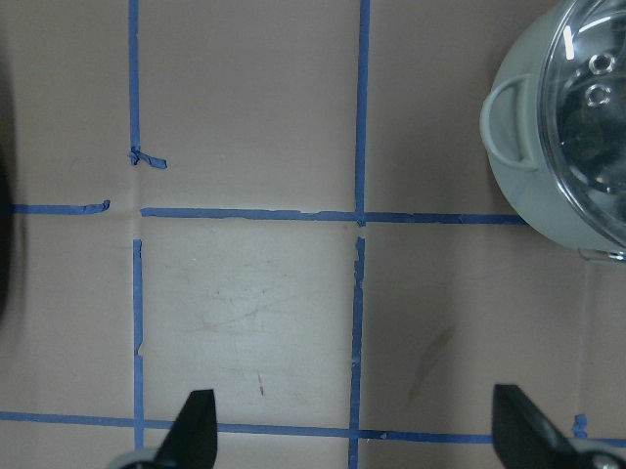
[request] Which way is the lid from the hand, and how far along each of the hand's axes, in meters? Answer in JSON. Count right and down and forward as positive.
[reply] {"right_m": 0.190, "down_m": -0.153, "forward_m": 0.197}
